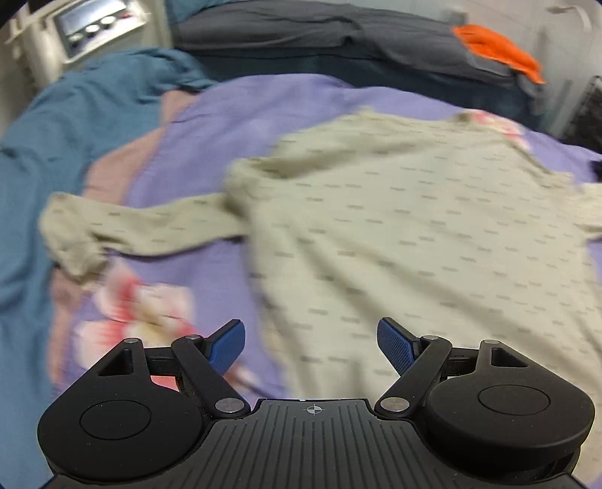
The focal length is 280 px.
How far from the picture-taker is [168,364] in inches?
3.35

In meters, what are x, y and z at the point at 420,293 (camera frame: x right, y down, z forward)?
(0.090, 0.030, 0.221)

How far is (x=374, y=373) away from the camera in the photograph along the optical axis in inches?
7.36

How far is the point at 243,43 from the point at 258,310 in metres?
0.931

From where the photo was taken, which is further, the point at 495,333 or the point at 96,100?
the point at 96,100

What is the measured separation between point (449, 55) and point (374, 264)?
2.439ft

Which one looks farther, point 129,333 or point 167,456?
point 129,333

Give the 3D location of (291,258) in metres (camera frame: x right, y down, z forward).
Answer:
(-0.017, 0.001, 0.234)

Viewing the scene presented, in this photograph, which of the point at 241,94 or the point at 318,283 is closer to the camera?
the point at 318,283

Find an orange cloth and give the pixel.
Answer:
[497,48]

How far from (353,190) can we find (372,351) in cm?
15.8

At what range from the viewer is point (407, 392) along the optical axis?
67 millimetres

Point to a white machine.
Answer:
[94,30]

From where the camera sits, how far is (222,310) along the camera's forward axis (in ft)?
0.676

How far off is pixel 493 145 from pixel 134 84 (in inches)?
22.66

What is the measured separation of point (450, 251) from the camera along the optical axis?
24.5 centimetres

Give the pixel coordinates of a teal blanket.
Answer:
(74, 124)

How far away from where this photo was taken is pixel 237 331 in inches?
4.91

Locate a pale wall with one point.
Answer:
(507, 10)

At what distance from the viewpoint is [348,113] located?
13.33 inches

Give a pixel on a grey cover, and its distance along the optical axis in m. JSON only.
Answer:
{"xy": [338, 41], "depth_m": 0.644}

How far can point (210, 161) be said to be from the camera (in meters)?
0.290
